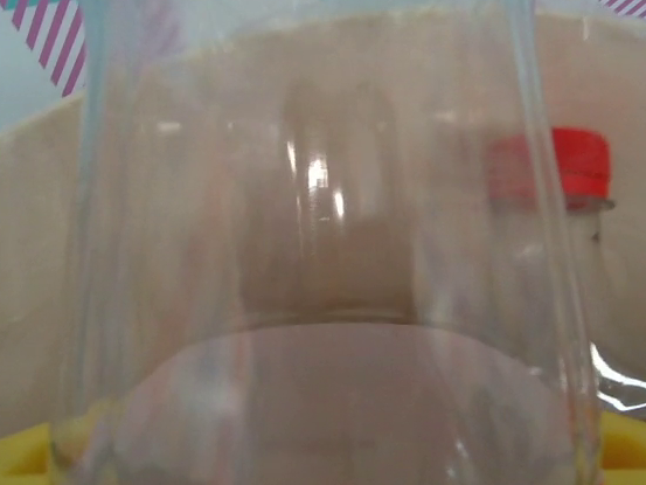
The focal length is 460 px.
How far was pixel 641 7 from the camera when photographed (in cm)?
28.7

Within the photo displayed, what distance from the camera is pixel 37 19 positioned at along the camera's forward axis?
10.26 inches

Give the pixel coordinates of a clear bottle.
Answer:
[314, 247]

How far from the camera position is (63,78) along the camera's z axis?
0.956 ft

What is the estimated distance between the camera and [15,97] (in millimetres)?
298

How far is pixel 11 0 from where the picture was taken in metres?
0.251

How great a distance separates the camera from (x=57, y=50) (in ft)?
0.906
